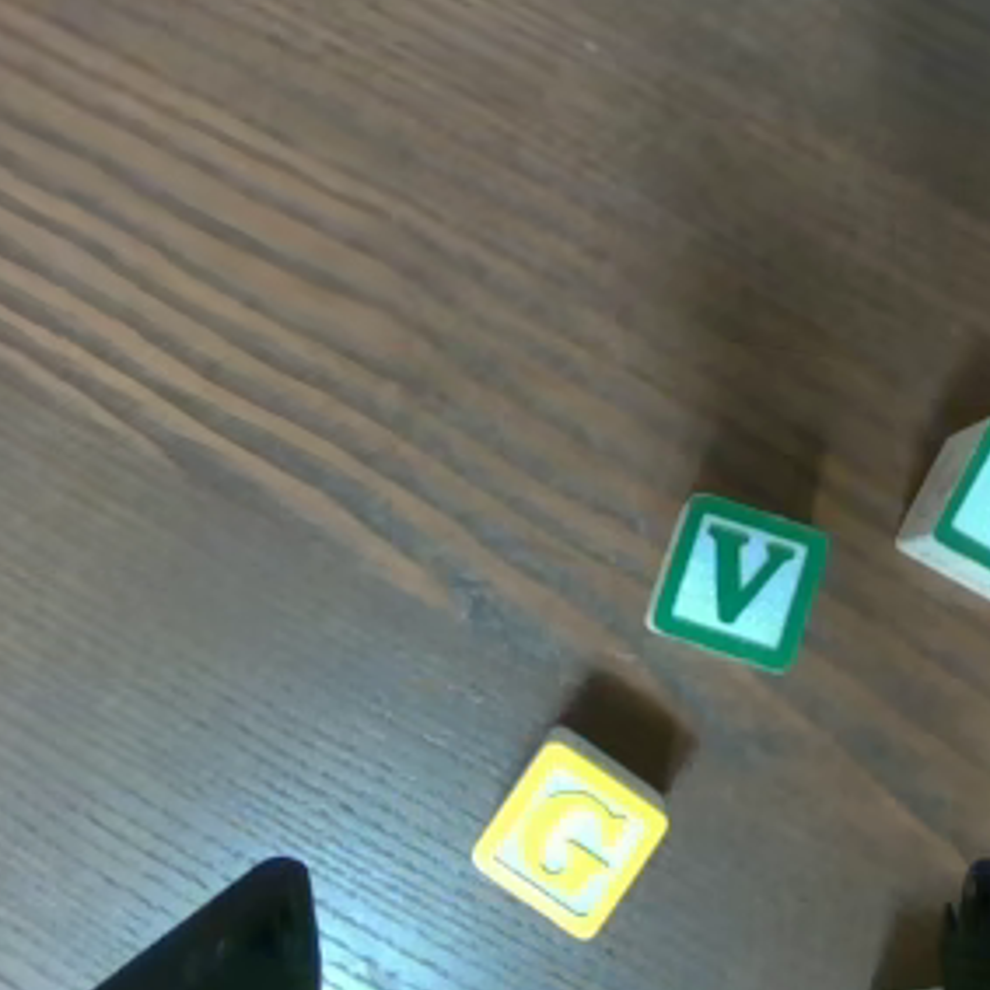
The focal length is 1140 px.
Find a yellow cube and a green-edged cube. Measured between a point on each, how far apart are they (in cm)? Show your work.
Yellow cube: at (582, 823), depth ~ 22.8 cm
Green-edged cube: at (743, 561), depth ~ 23.3 cm
Difference across the image ~ 6.2 cm
Depth difference = 23.3 - 22.8 = 0.5 cm
Straight-line distance = sqrt(difference across the image**2 + depth difference**2) = sqrt(6.2**2 + 0.5**2) = 6.2 cm
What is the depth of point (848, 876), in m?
0.26
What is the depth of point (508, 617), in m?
0.26
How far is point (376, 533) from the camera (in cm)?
26.2
